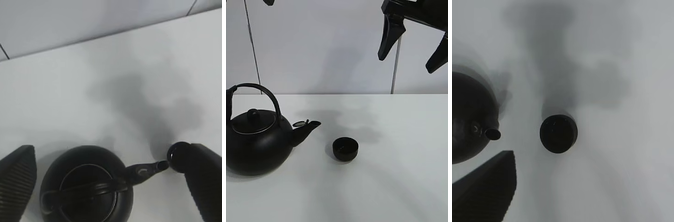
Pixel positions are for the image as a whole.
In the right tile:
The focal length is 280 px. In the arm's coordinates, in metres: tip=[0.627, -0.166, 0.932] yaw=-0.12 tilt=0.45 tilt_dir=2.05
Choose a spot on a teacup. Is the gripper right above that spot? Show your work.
Teacup: pixel (559, 134)
Where the gripper would land: (641, 135)
Error right in the picture ≈ -0.091 m
Error up in the picture ≈ 0.001 m
Picture right, in the arm's axes = (cos(yaw), sin(yaw)) = (cos(-0.12), sin(-0.12)) = (0.993, -0.120)
Picture up, in the arm's axes = (-sin(yaw), cos(yaw)) = (0.120, 0.993)
Move = error right * picture right + error up * picture up = -0.091 * (0.993, -0.120) + 0.001 * (0.120, 0.993) = (-0.090, 0.012) m
New position = tip + move = (0.627, -0.166) + (-0.090, 0.012) = (0.537, -0.154) m
Distance to move = sqrt((-0.090)^2 + 0.012^2) = 0.091 m
Lined up (within 0.02 m)? 0.091 >= 0.02, so no
